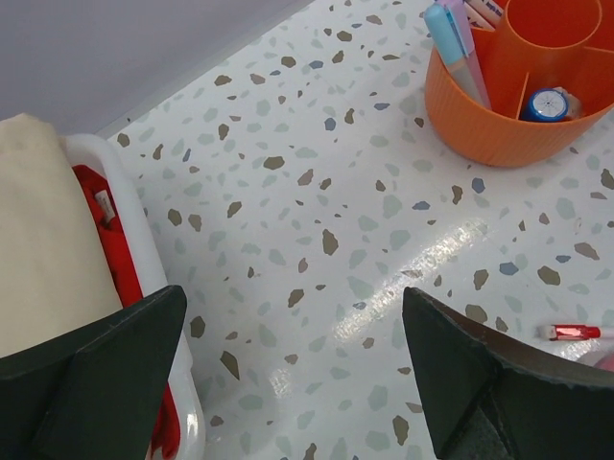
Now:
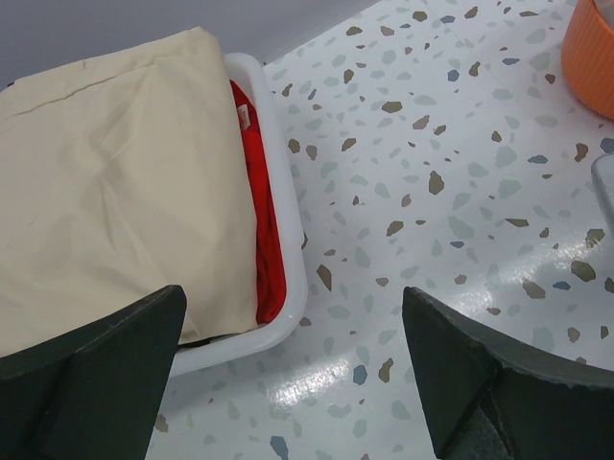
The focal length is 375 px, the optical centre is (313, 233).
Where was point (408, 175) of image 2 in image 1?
[300, 237]
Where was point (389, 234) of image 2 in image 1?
[290, 305]
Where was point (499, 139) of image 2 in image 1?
[383, 188]
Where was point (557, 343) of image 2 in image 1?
hidden
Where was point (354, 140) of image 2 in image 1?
[239, 203]
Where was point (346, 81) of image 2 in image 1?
[222, 138]
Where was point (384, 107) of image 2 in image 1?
[266, 164]
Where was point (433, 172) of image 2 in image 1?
[325, 231]
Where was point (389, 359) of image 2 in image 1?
[312, 445]
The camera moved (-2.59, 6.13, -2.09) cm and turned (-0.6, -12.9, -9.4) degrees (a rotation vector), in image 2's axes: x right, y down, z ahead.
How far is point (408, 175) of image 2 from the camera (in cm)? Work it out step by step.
Match in image 1: (300, 237)
Lens distortion: small
Without the rotation = (300, 237) rotated by (0.6, 12.9, 9.4) degrees = (385, 238)
Shift in y = 238 - 175 = 63 px
Pixels from centre = 238 - 233 = 5 px
Depth = (focal length * move down - pixels from centre * move ahead) / shift = (375 * 6.13 - 5 * (-2.09)) / 63 = (2298.75 - (-10.45)) / 63 = 2309.2 / 63 = 36.7 cm
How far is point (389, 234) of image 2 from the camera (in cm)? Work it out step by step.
Match in image 1: (290, 305)
Lens distortion: small
Without the rotation = (290, 305) rotated by (0.6, 12.9, 9.4) degrees = (363, 304)
Shift in y = 304 - 234 = 70 px
Pixels from centre = 304 - 233 = 71 px
Depth = (focal length * move down - pixels from centre * move ahead) / shift = (375 * 6.13 - 71 * (-2.09)) / 70 = (2298.75 - (-148.39)) / 70 = 2447.14 / 70 = 35.0 cm
